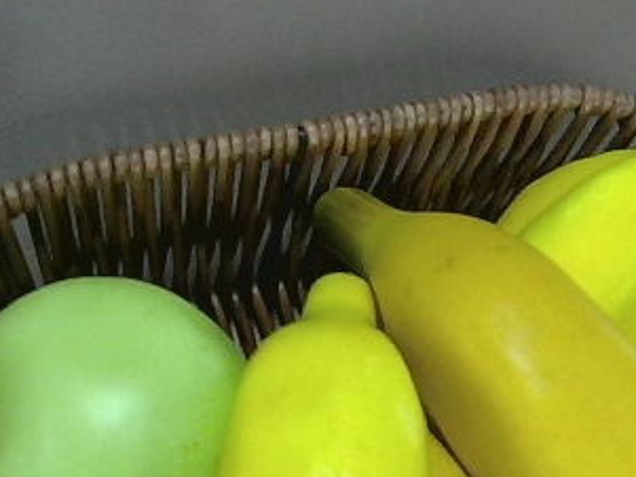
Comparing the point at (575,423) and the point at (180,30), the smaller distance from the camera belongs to the point at (575,423).
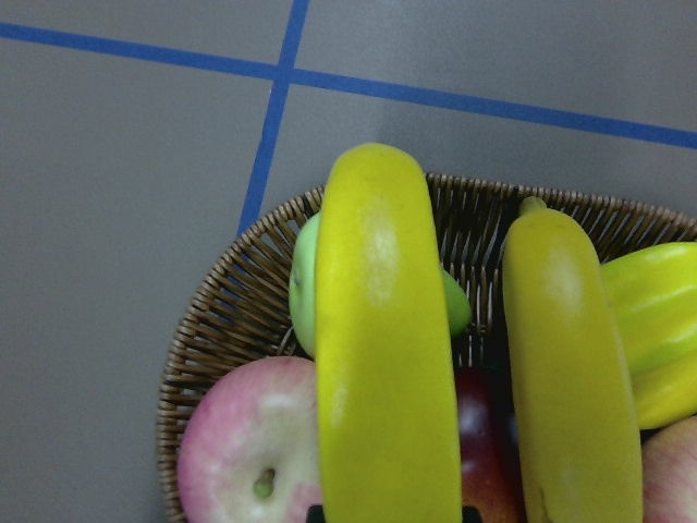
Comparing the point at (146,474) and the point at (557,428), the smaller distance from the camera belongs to the point at (557,428).
